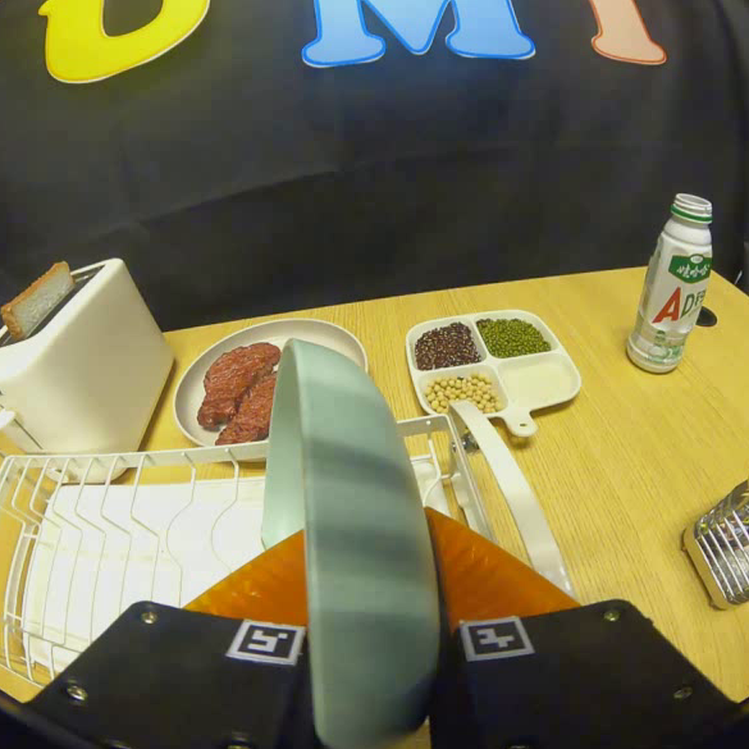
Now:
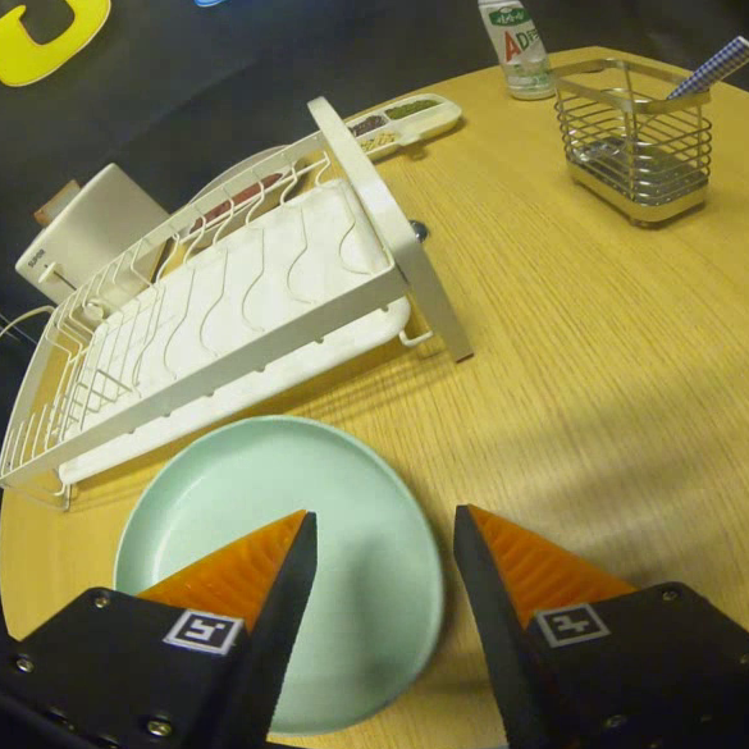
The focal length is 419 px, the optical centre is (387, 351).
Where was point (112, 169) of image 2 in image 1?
[117, 269]
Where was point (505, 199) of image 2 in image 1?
[611, 562]
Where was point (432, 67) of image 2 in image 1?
[528, 254]
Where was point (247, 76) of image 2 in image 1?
[322, 192]
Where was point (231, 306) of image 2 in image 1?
hidden
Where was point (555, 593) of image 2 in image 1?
on the gripper
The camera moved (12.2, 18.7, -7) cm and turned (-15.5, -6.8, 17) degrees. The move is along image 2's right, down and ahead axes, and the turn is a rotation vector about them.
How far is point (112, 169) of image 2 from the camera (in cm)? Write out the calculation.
In image 1: (117, 269)
Lens distortion: too large to triangulate
Depth by eye ≈ 44.2 cm
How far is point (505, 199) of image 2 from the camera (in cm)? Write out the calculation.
In image 1: (611, 562)
Lens distortion: too large to triangulate
Depth by eye ≈ 30.2 cm
